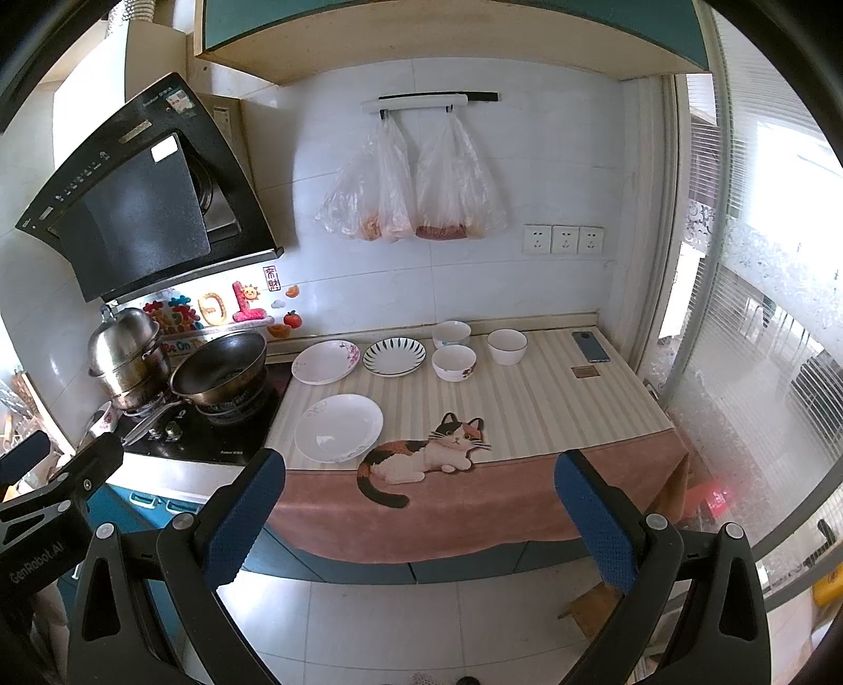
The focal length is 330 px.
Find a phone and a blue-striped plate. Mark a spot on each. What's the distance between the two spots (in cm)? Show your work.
Phone: at (591, 345), depth ≈ 90.8 cm
Blue-striped plate: at (394, 355), depth ≈ 94.5 cm
Difference in the image plane ≈ 60.2 cm
Depth difference = 94.5 - 90.8 = 3.7 cm
Straight-line distance = sqrt(difference in the image plane^2 + depth difference^2) = sqrt(60.2^2 + 3.7^2) = 60.3 cm
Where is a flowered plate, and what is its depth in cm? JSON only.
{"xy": [325, 361], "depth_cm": 94.3}
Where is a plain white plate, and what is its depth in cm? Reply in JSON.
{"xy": [338, 427], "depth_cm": 72.8}
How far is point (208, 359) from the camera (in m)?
0.80
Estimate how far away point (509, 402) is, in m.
0.75
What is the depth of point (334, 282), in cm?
88.1
